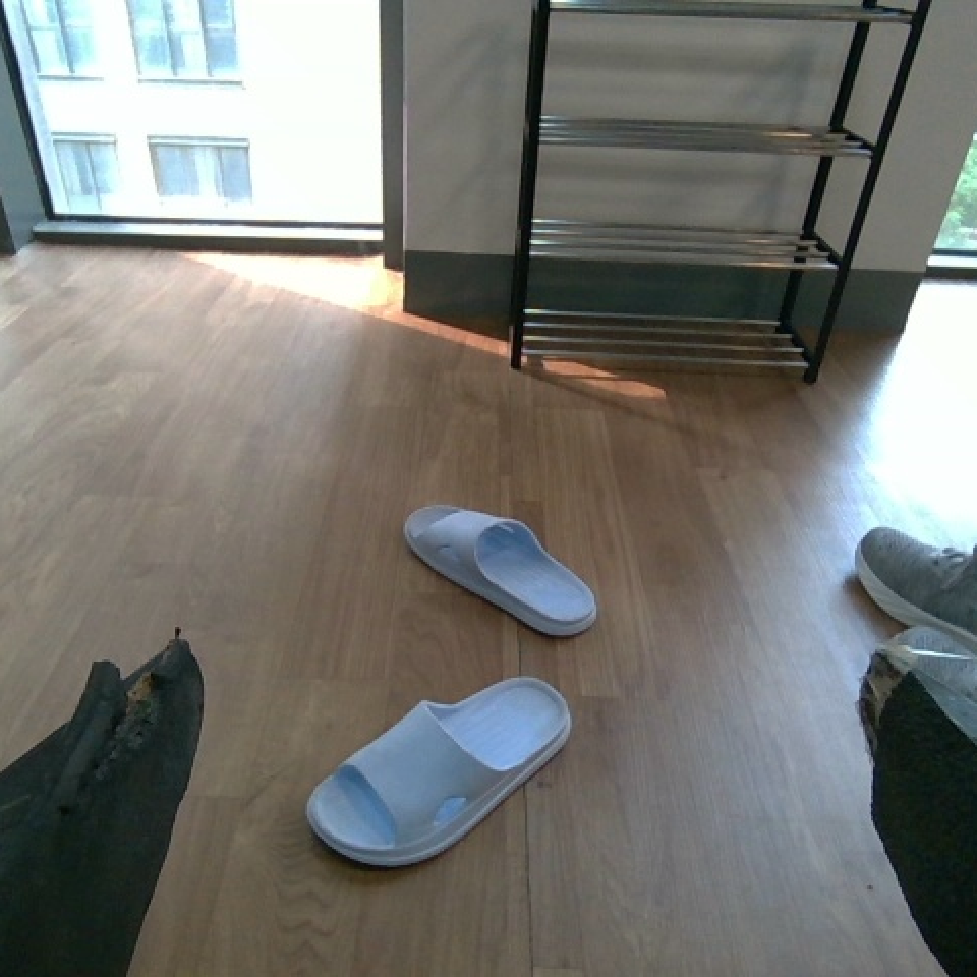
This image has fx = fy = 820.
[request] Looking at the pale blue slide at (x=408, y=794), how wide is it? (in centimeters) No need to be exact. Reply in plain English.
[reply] From the image, the width of the pale blue slide at (x=408, y=794) is estimated at 10 cm.
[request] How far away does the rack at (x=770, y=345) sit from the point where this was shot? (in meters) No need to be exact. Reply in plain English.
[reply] The rack at (x=770, y=345) appears at a camera distance of 1.45 m.
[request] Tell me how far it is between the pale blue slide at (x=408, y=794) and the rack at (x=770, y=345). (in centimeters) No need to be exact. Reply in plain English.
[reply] A straight line from the pale blue slide at (x=408, y=794) to the rack at (x=770, y=345) would be 115 cm long.
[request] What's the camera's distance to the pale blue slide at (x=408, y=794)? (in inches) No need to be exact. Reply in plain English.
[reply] The z-distance from the camera to the pale blue slide at (x=408, y=794) is 24 in.
